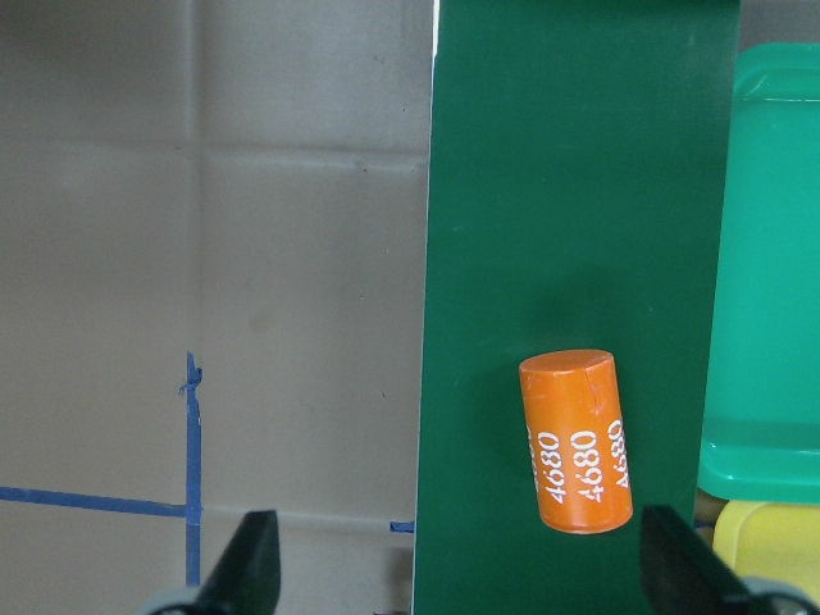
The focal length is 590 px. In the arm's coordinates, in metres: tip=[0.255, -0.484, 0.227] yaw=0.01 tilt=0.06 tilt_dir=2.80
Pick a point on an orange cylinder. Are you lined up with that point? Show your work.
Orange cylinder: pixel (568, 385)
Where the gripper would land: (453, 396)
Error right in the image ≈ 0.051 m
Error up in the image ≈ 0.016 m
Image right, in the arm's axes = (cos(yaw), sin(yaw)) = (cos(0.01), sin(0.01)) = (1.000, 0.010)
Image up, in the arm's axes = (-sin(yaw), cos(yaw)) = (-0.010, 1.000)
Move = error right · image right + error up · image up = 0.051 · (1.000, 0.010) + 0.016 · (-0.010, 1.000) = (0.051, 0.017) m
New position = tip + move = (0.255, -0.484) + (0.051, 0.017) = (0.306, -0.467) m
Distance to move = √(0.051² + 0.017²) = 0.054 m
Lined up (within 0.02 m)? 0.054 ≥ 0.02, so no
